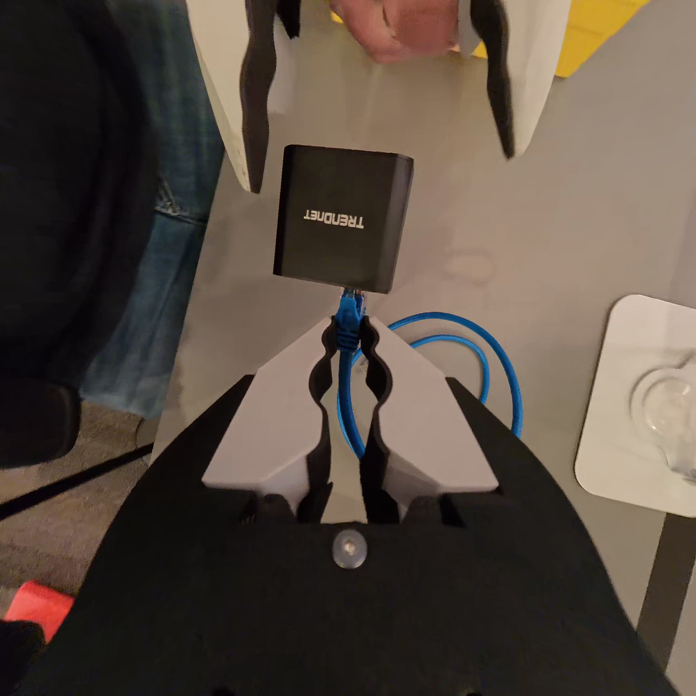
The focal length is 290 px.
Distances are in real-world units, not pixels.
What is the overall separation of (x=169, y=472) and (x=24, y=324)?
29.6 cm

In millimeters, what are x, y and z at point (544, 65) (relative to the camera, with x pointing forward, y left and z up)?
(83, -56, 81)

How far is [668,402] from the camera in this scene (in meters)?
0.319

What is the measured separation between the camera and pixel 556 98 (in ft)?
1.066

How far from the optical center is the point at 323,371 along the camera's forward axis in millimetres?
103

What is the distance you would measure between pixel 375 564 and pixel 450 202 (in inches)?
13.89

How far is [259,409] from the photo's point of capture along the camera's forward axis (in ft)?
0.268

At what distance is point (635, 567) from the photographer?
0.331 meters

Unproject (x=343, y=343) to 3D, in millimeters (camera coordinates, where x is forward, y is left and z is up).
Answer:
(135, 2, 2)

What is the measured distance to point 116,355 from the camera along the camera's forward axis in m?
0.320

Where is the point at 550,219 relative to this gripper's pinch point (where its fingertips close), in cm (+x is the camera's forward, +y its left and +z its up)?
(17.3, -22.6, 12.8)

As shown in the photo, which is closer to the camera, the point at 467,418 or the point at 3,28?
the point at 467,418

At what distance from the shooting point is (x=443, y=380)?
0.093 metres

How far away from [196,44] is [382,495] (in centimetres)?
35.0

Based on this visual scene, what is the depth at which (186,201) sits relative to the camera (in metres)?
0.323

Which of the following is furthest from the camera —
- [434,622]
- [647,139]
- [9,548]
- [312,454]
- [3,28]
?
[9,548]

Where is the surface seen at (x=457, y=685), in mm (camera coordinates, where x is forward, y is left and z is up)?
(37, -14, -43)

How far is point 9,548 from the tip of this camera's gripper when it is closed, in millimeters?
1558

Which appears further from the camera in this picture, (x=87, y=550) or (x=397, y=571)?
(x=87, y=550)

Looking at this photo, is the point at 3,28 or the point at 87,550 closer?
the point at 3,28

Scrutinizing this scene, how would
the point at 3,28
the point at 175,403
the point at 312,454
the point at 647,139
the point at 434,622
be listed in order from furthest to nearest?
the point at 647,139 > the point at 175,403 > the point at 3,28 > the point at 312,454 > the point at 434,622

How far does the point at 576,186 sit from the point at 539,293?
127mm

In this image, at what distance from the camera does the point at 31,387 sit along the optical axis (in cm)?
24.0

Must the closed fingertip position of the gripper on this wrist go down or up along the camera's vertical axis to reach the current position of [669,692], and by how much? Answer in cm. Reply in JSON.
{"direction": "down", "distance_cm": 6.1}

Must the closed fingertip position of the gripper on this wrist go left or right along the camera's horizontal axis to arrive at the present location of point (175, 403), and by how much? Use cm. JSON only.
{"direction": "left", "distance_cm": 18.3}

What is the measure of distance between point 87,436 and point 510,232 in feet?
4.307

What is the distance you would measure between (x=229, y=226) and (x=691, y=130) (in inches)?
20.84
